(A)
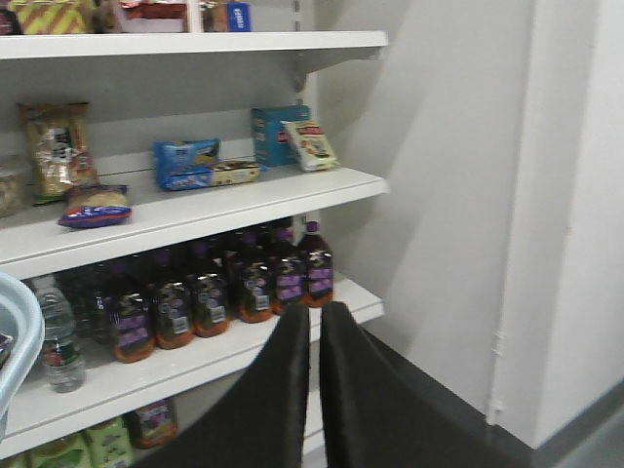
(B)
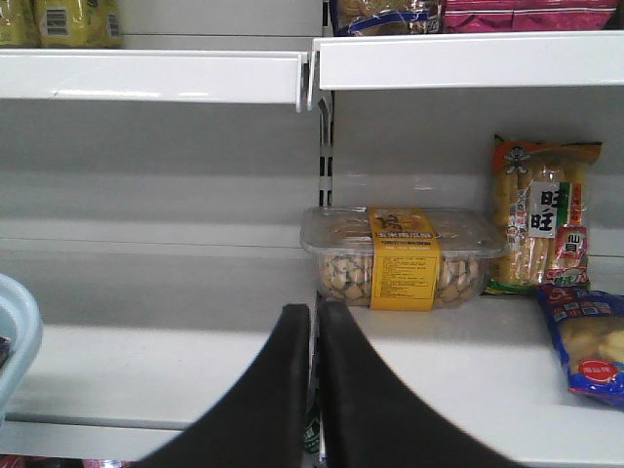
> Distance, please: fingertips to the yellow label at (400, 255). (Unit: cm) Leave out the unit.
42.2
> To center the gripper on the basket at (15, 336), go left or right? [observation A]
left
